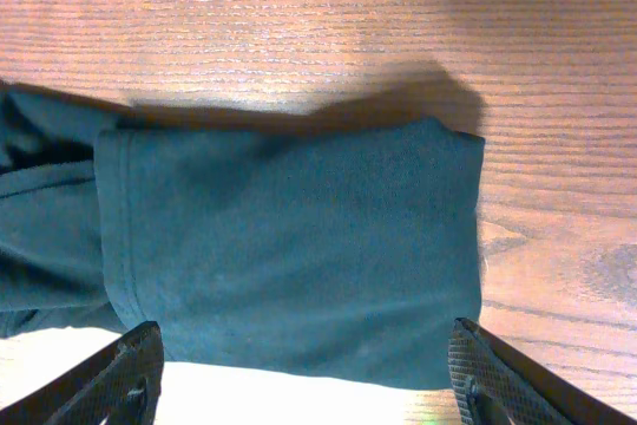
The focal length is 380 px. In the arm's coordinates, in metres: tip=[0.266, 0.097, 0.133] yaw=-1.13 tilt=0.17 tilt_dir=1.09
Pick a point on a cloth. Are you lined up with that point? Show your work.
Cloth: at (284, 243)
Spot straight below the gripper: (326, 217)
Error right in the image ≈ -0.022 m
Error up in the image ≈ -0.015 m
Image right, in the arm's axes = (cos(yaw), sin(yaw)) = (cos(-1.13), sin(-1.13)) = (0.427, -0.904)
Image up, in the arm's axes = (-sin(yaw), cos(yaw)) = (0.904, 0.427)
Move = error right · image right + error up · image up = -0.022 · (0.427, -0.904) + (-0.015) · (0.904, 0.427) = (-0.023, 0.013) m
Goal = tip + move = (0.266, 0.097) + (-0.023, 0.013) = (0.243, 0.110) m
Length of the move = √((-0.023)² + 0.013²) = 0.026 m
Lined up (within 0.02 m)? 0.026 ≥ 0.02, so no
